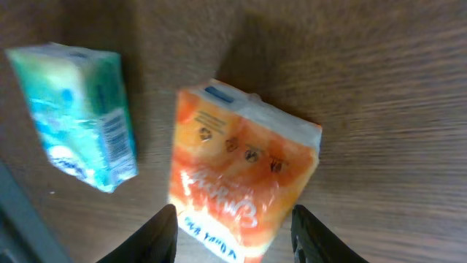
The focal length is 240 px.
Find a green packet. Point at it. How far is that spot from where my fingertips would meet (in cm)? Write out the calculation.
Where the fingertips would meet: at (230, 217), depth ≈ 9.5 cm
Green packet: at (68, 75), depth ≈ 10.7 cm
Ahead = object depth - fingertip depth = 10.7 - 9.5 = 1.2 cm
Right of the fingertips ≈ -7.4 cm
Down from the fingertips ≈ -6.0 cm
Straight-line distance = sqrt(ahead^2 + right^2 + down^2) = sqrt(1.2^2 + (-7.4)^2 + (-6.0)^2) = 9.6 cm
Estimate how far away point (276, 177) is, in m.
0.08
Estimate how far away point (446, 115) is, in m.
0.07
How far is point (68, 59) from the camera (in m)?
0.11
